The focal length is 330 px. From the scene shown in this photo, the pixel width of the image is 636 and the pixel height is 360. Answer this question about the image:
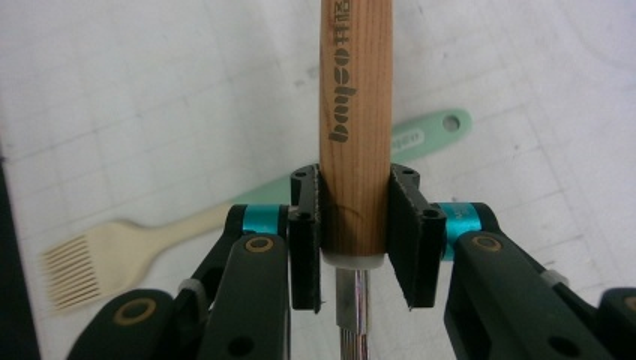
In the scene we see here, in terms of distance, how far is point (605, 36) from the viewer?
0.140m

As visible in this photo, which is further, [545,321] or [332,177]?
[332,177]

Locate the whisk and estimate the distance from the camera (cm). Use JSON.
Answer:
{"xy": [356, 113], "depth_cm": 8.7}

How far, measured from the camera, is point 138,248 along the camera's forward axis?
144mm

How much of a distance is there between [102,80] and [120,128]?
28 mm

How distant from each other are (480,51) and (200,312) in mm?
150

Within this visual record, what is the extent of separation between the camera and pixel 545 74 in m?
0.140

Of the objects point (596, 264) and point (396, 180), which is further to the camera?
point (596, 264)

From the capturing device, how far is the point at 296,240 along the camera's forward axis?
0.247 ft

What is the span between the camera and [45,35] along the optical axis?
168 millimetres

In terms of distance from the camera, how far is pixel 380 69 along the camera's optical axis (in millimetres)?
86

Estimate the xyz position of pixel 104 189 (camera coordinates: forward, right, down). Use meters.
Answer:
(0.154, -0.102, 0.005)

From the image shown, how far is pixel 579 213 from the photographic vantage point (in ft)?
0.434

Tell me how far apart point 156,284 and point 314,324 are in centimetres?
7.3

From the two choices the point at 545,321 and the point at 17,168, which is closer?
the point at 545,321

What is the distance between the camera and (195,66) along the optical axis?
0.157m

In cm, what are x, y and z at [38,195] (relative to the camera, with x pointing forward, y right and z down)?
(15.8, -13.6, 0.8)

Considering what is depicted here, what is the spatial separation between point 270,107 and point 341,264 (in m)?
0.087
